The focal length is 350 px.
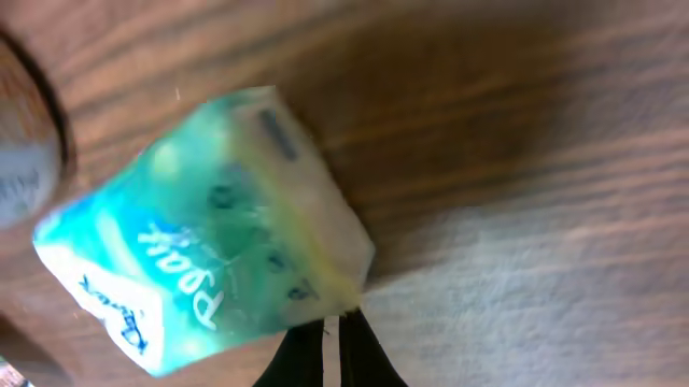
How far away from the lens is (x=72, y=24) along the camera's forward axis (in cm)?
8.7

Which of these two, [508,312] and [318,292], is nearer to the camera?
[318,292]

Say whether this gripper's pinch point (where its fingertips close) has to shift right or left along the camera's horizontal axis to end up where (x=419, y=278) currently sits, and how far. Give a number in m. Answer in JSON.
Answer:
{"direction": "right", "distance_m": 0.022}

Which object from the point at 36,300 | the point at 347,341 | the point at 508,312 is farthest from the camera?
the point at 36,300

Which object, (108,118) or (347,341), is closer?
(347,341)

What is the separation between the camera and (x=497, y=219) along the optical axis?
8.5 cm

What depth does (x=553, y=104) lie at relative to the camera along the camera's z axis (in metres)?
0.072

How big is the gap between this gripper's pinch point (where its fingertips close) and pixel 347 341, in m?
0.025

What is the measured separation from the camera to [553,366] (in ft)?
0.329

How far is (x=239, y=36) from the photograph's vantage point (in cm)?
8.0

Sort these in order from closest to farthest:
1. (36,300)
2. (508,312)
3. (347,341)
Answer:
1. (347,341)
2. (508,312)
3. (36,300)

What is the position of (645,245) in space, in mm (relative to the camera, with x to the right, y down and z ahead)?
(71, 13, 80)

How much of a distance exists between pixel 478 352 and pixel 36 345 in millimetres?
190

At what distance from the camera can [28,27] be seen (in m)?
0.091

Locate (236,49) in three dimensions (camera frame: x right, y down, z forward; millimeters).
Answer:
(-25, -33, 81)

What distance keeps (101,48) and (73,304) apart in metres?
0.107

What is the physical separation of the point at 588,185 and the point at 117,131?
0.399ft

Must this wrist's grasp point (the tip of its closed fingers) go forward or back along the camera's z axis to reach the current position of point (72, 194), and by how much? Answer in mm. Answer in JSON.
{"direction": "forward", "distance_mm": 18}

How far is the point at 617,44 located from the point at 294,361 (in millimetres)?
85

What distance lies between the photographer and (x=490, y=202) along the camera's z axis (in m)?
0.084

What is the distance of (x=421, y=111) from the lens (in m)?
0.079

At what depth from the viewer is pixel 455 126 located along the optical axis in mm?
78

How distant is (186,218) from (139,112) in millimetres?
47

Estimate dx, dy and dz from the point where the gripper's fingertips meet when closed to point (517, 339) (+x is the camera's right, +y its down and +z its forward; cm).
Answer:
(5.0, 0.7, 0.4)

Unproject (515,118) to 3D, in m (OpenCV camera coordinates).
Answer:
(0.037, -0.016, 0.075)

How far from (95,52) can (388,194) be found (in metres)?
0.084
